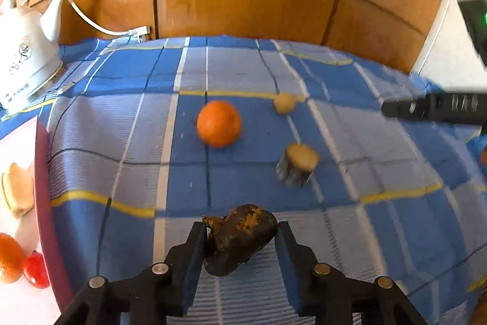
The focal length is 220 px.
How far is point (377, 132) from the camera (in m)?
0.258
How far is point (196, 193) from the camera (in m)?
0.168
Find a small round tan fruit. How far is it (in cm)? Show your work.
Location: (284, 103)
Edge pixels: (273, 102), (296, 106)
Span in pixels = √((296 - 273)² + (106 - 102)²) = 23 px
True span ≈ 2.7 cm
Distance = focal length × true span / span in pixels = 220 × 2.7 / 23 = 25.8 cm
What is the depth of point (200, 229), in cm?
10.8
